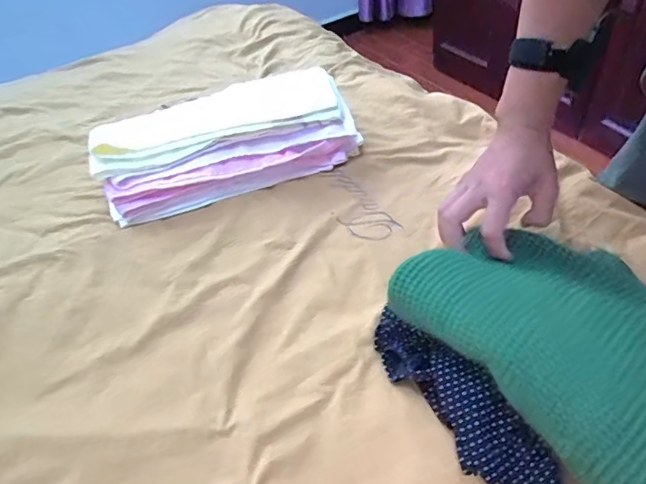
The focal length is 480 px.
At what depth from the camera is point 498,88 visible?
158.5cm

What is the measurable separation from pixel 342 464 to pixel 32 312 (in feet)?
1.274

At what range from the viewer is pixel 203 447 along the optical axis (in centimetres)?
43.3

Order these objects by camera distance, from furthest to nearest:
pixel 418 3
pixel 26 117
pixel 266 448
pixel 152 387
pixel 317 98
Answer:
pixel 418 3 → pixel 26 117 → pixel 317 98 → pixel 152 387 → pixel 266 448

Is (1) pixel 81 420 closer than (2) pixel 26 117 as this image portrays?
Yes

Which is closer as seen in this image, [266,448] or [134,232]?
[266,448]

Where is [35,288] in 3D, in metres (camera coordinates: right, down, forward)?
(-0.341, 0.056, 0.569)

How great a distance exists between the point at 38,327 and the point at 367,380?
36.6cm

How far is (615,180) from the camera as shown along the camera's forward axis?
0.586 metres

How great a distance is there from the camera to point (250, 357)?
49.0cm

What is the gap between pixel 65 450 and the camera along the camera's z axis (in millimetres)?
434

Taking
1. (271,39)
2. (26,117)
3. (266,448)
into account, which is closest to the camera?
(266,448)

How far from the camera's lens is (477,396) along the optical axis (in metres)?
0.400

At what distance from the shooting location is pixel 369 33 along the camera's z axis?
81.03 inches

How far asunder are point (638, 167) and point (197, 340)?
0.540 meters

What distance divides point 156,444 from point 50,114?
68.1 cm

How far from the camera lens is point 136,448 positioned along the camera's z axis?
432mm

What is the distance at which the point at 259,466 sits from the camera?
0.416 m

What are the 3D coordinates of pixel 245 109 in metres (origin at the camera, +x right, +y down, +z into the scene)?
(-0.119, -0.203, 0.732)

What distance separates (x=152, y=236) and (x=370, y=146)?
0.341m

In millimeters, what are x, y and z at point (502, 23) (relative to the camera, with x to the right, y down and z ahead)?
(576, -702, 1540)

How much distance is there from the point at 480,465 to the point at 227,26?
99.9cm

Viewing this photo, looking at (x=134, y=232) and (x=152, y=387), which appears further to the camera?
(x=134, y=232)
